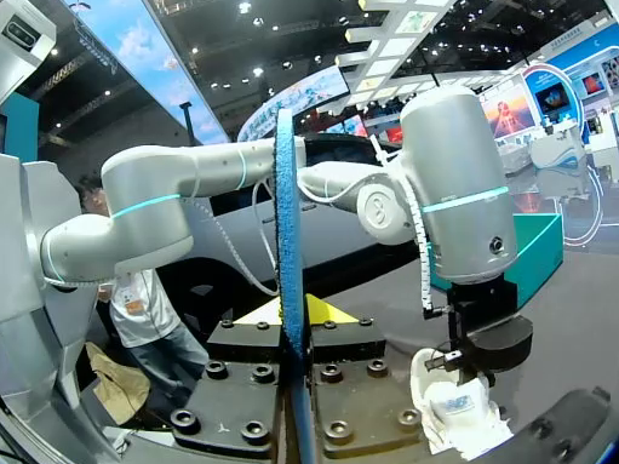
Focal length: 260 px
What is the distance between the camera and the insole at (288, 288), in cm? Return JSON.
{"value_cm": 9}
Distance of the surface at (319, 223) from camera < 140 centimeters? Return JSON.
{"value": false}
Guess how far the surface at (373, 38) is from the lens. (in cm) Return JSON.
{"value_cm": 507}
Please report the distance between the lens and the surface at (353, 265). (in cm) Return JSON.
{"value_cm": 276}
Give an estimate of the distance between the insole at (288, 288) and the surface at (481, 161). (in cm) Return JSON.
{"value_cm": 20}
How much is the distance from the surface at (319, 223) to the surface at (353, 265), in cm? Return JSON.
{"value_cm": 60}
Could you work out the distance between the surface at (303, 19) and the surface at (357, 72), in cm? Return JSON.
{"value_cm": 253}
